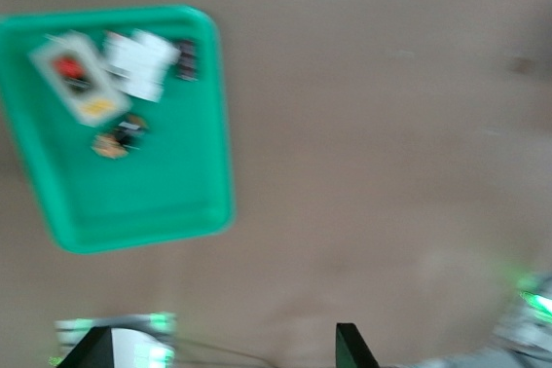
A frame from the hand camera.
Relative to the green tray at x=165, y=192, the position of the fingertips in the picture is lower.
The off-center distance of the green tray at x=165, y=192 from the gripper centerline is 120 millimeters left.
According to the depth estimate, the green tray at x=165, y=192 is 581 millimeters from the camera.
